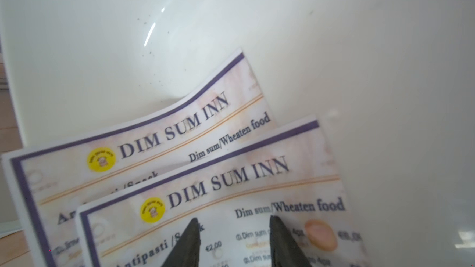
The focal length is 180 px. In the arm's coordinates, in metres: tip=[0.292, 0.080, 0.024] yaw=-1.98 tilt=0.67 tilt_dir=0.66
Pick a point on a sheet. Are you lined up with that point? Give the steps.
Sheet: pixel (60, 175)
Where the gripper would land if it went straight down: (245, 220)
Gap right in the picture ≈ -0.079 m
Gap up in the picture ≈ 0.024 m
Picture right, in the arm's axes = (cos(yaw), sin(yaw)) = (cos(-1.98), sin(-1.98)) = (-0.398, -0.917)
Picture up, in the arm's axes = (-sin(yaw), cos(yaw)) = (0.917, -0.398)
Move = gap right · picture right + gap up · picture up = -0.079 · (-0.398, -0.917) + 0.024 · (0.917, -0.398) = (0.053, 0.063) m
Goal = tip + move = (0.292, 0.080) + (0.053, 0.063) = (0.345, 0.143) m
Length of the move = √(0.053² + 0.063²) = 0.082 m
Lined up (within 0.02 m)? 0.082 ≥ 0.02, so no
